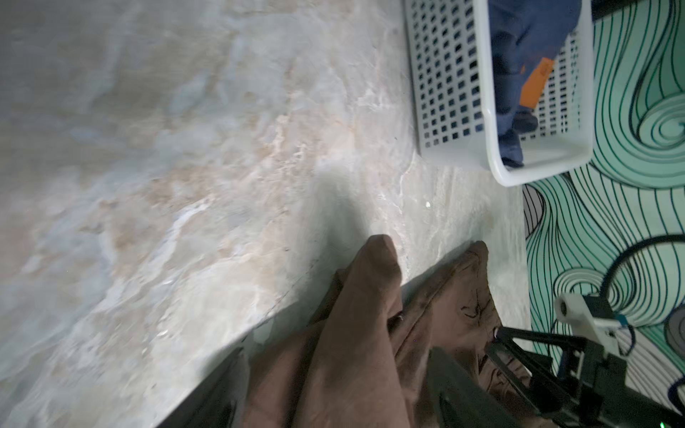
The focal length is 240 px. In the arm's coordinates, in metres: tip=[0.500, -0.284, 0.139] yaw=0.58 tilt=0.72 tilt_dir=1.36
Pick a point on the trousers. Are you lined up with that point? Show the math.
Trousers: pixel (356, 334)
Going straight down, the gripper lands at: (254, 288)
Error right in the picture ≈ 0.052 m
Error up in the picture ≈ -0.022 m
Picture right, in the arm's axes = (cos(yaw), sin(yaw)) = (cos(0.58), sin(0.58)) = (0.836, 0.548)
Picture up, in the arm's axes = (-sin(yaw), cos(yaw)) = (-0.548, 0.836)
Move = error right × picture right + error up × picture up = 0.052 × (0.836, 0.548) + (-0.022) × (-0.548, 0.836) = (0.056, 0.010) m
Goal = tip + move = (0.500, -0.284) + (0.056, 0.010) = (0.556, -0.274) m
Length of the move = √(0.056² + 0.010²) = 0.057 m
Lined up (within 0.02 m)? 0.057 ≥ 0.02, so no
